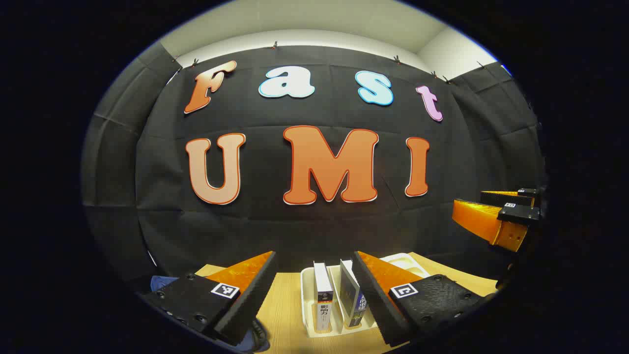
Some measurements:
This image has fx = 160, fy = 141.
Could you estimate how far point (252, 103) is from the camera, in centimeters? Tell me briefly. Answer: The z-distance from the camera to point (252, 103) is 54.1 cm.
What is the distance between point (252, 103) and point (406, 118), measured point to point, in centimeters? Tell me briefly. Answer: From point (252, 103) to point (406, 118) it is 69.6 cm.
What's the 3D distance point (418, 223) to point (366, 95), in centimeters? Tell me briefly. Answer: The distance separating point (418, 223) and point (366, 95) is roughly 73.4 cm.
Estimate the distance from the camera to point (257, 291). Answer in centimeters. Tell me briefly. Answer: Point (257, 291) lies at roughly 7.2 cm from the camera.
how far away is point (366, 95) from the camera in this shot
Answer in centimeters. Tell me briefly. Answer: The distance from the camera to point (366, 95) is 58.4 cm.
